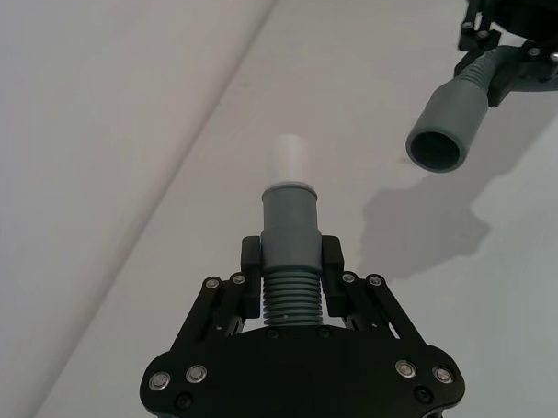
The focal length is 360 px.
The depth of the spot at (436, 191) is 0.356 metres.
Measured from the camera, the spot at (358, 96) is 0.506 metres away.
Relative to the camera, the spot at (314, 89) is deeper than the spot at (485, 392) by 0.315 metres.
The camera's distance to the spot at (290, 114) comes out to 0.524 metres.
